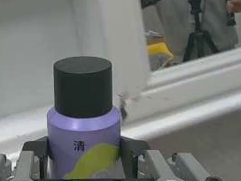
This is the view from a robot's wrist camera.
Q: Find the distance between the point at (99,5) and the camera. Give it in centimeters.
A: The point at (99,5) sits 38.1 cm from the camera.
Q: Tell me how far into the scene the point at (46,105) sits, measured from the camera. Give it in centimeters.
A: The camera is separated from the point at (46,105) by 47.5 cm.
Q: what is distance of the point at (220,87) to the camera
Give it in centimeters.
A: The point at (220,87) appears at a camera distance of 44.8 cm.
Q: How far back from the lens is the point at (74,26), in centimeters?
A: Relative to the camera, the point at (74,26) sits at a depth of 47.3 cm.
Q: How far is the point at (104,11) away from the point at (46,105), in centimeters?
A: A string stretched from the point at (104,11) to the point at (46,105) would measure 16.5 cm.
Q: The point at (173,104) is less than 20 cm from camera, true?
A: no
